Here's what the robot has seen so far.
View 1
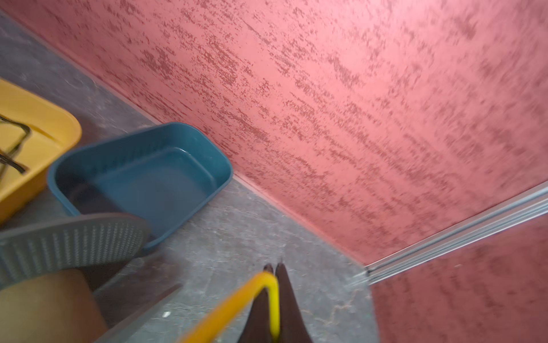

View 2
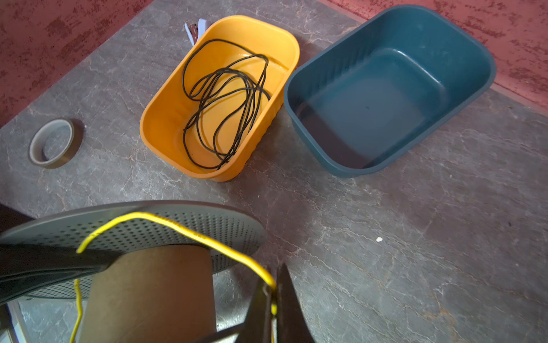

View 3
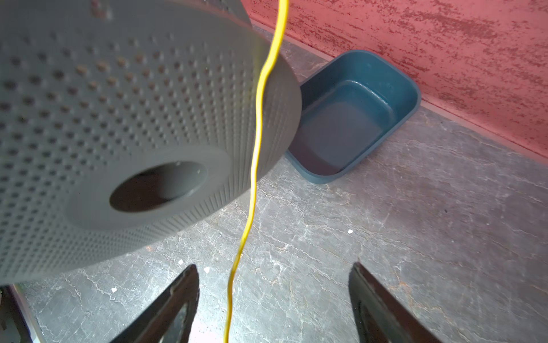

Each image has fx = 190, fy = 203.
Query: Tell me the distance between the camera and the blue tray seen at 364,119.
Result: 15 in
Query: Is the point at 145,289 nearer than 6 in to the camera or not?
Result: no
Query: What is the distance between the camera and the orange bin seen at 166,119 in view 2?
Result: 12 in
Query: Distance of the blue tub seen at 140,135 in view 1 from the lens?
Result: 13 in
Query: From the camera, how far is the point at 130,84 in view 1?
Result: 18 in
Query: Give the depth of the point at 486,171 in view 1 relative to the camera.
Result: 15 in
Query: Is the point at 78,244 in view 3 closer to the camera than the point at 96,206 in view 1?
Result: yes
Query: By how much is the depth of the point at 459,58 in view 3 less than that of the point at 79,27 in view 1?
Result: 3 in
